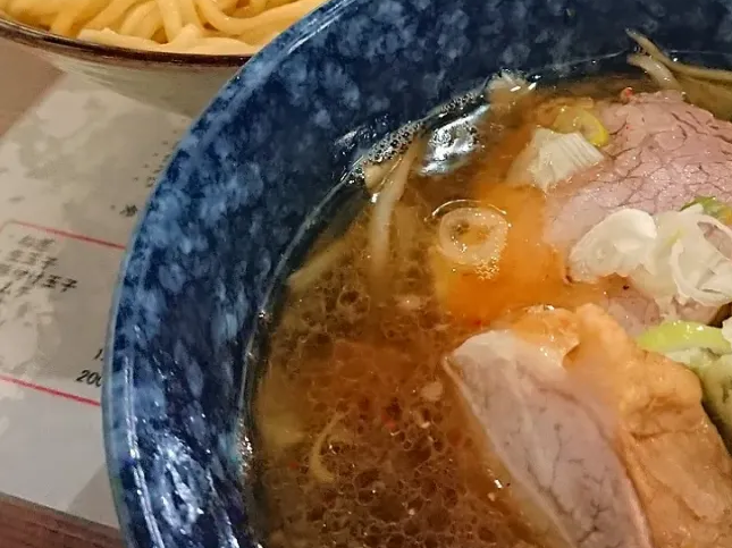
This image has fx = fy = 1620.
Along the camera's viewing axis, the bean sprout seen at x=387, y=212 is 32.3 centimetres out.
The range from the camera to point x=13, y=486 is 30.0 centimetres.
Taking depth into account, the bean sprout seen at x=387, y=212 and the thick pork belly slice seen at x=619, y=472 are 7.9 centimetres apart.
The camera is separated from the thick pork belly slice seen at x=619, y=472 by 27.5 centimetres.
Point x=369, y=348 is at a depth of 30.5 centimetres.
